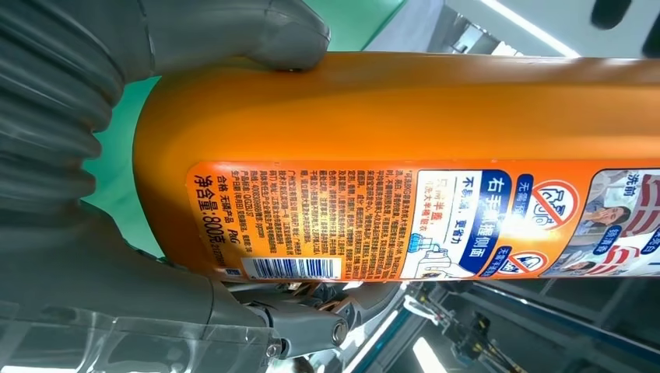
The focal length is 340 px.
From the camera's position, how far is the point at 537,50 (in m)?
1.396

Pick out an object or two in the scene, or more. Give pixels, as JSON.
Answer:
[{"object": "barcode label", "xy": [293, 268]}]
